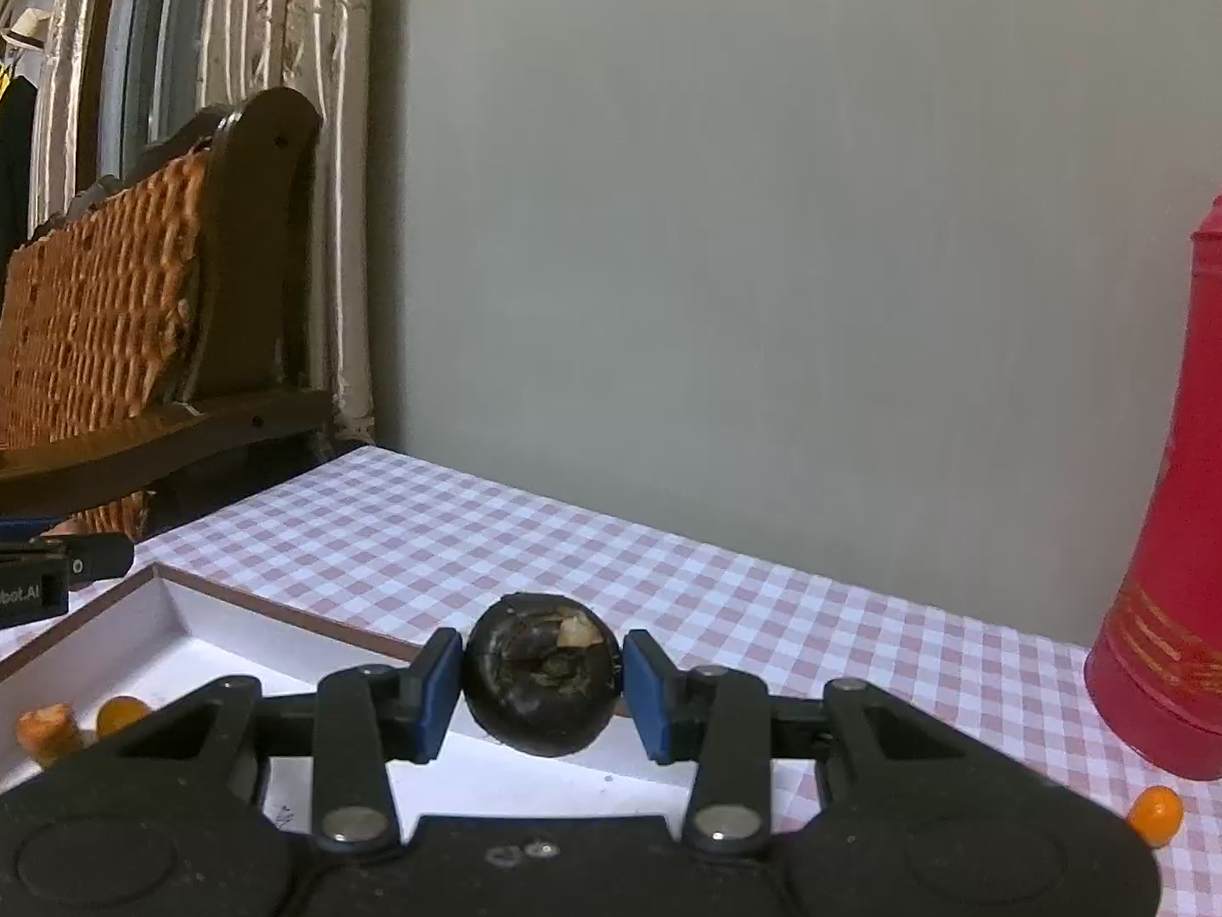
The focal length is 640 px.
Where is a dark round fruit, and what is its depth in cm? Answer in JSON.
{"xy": [541, 661], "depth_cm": 12.7}
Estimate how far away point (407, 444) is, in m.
0.71
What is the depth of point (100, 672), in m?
0.27
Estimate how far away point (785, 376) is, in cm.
44.3
